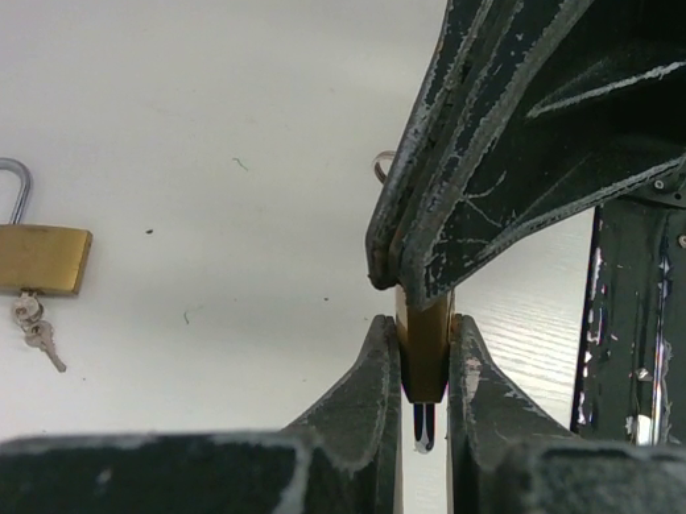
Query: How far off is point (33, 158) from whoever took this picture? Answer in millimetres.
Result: around 512mm
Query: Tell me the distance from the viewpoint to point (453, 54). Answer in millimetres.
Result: around 92mm
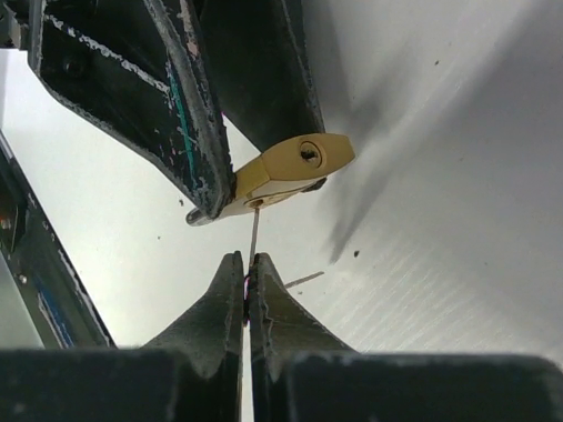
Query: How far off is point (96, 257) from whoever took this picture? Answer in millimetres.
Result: around 334mm
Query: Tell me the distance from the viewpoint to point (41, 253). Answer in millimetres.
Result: around 404mm
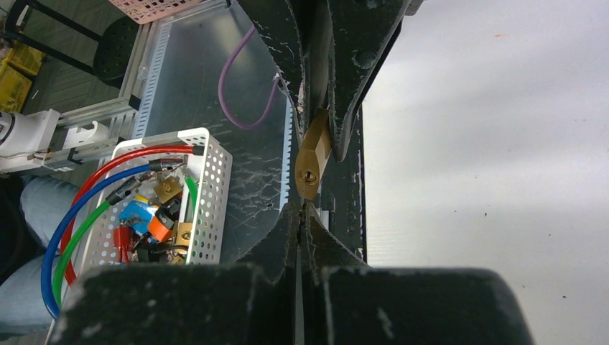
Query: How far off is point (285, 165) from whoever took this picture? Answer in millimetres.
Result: around 504mm
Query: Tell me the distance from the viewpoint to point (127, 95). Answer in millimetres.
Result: around 703mm
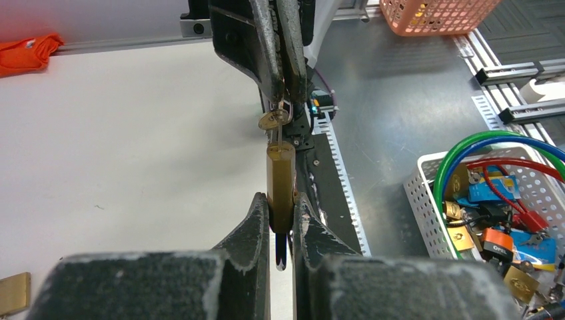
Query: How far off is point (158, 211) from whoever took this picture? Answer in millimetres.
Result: around 492mm
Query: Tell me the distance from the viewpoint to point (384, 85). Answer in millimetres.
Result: around 644mm
